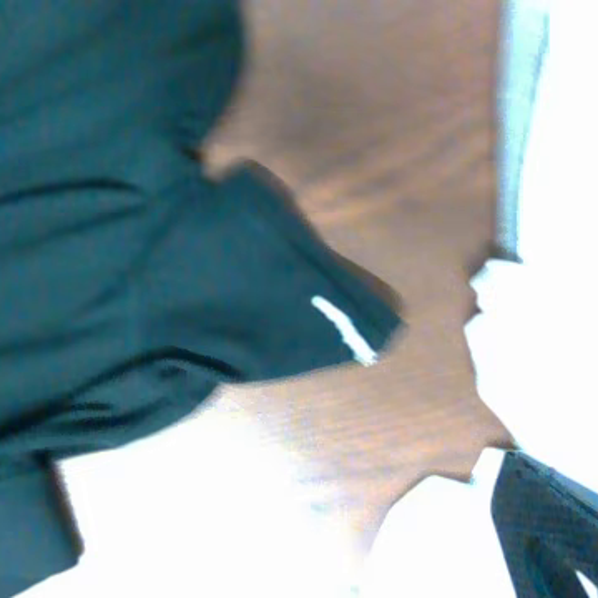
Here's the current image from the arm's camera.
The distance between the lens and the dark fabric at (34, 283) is 36.0 cm.
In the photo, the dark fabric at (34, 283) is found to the left of the gripper.
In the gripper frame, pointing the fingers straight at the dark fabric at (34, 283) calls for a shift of 13.0 cm to the left and 7.0 cm down.
